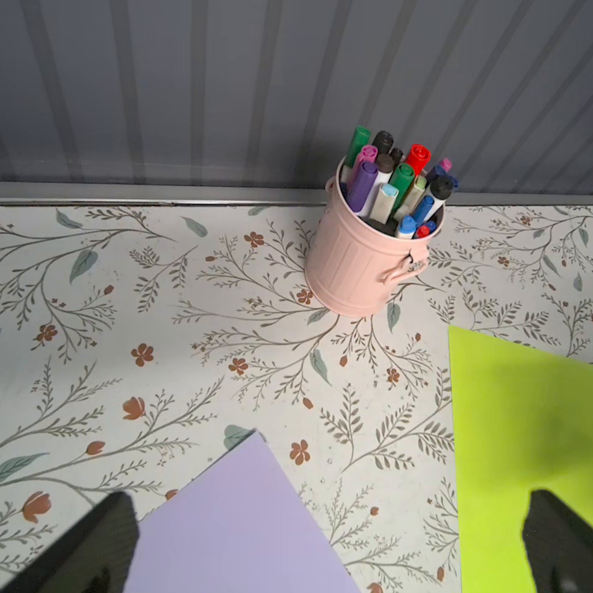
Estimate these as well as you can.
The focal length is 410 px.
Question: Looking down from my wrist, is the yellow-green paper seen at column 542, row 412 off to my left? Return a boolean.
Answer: false

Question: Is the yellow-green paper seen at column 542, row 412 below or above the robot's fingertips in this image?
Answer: above

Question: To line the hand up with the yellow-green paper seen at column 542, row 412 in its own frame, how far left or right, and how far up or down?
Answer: right 0.211m / down 0.200m

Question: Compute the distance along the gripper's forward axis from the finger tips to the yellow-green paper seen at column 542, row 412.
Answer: approx. 0.237m

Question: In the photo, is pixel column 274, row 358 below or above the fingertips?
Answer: above

